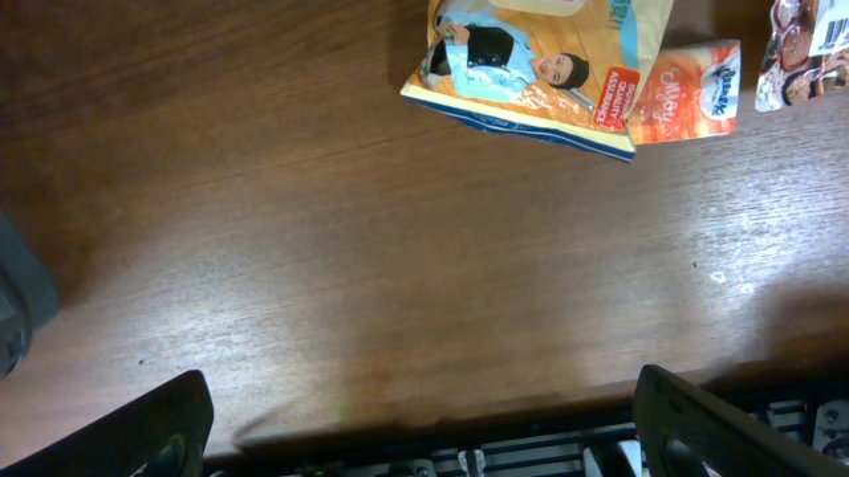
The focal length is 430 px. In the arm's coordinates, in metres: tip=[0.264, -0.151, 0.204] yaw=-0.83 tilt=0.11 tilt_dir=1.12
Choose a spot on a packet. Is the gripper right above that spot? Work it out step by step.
Packet: pixel (532, 66)
Going straight down, the gripper lands at: (437, 178)
Error right in the image ≈ 0.048 m
Error up in the image ≈ 0.071 m
Image right, in the arm's axes = (cos(yaw), sin(yaw)) = (cos(-0.83), sin(-0.83)) = (0.675, -0.738)
Image up, in the arm's axes = (-sin(yaw), cos(yaw)) = (0.738, 0.675)
Move = error right × image right + error up × image up = 0.048 × (0.675, -0.738) + 0.071 × (0.738, 0.675) = (0.085, 0.013) m
New position = tip + move = (0.264, -0.151) + (0.085, 0.013) = (0.349, -0.138) m
Length of the move = √(0.085² + 0.013²) = 0.086 m
Lined up (within 0.02 m)? 0.086 ≥ 0.02, so no
